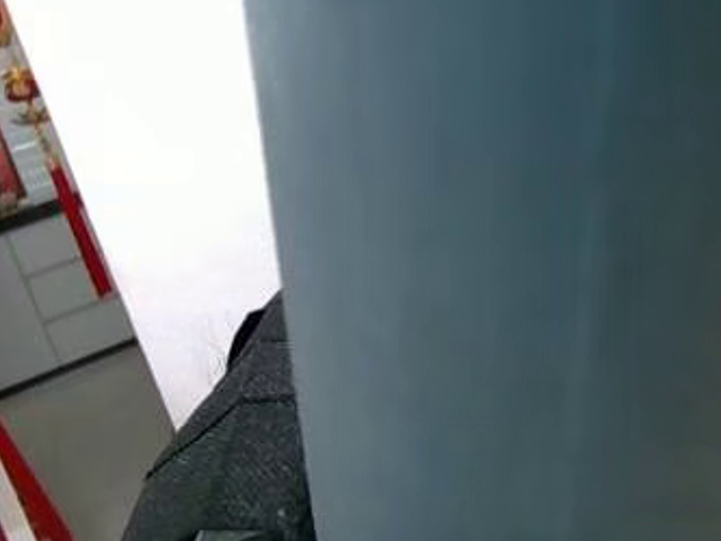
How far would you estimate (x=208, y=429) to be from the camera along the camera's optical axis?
7.4 centimetres

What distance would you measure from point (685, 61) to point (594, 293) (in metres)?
0.014

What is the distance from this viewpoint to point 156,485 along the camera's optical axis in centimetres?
7.1

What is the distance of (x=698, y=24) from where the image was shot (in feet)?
0.133

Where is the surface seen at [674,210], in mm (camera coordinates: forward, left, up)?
(45, -17, 3)

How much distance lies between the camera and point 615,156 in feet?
0.146

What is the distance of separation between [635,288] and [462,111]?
0.014 metres

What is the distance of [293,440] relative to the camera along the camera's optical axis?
7.0 centimetres

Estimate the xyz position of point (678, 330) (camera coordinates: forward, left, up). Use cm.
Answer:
(4.9, -1.8, -0.3)

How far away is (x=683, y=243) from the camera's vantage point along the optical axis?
0.151 feet

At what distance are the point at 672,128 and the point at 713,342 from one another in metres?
0.013

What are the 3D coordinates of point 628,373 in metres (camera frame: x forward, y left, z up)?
(0.050, -0.016, -0.006)

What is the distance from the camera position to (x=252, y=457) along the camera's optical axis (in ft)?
0.228

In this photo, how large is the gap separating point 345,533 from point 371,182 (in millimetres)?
24

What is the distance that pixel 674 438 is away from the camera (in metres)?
0.052

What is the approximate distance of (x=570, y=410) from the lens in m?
0.053
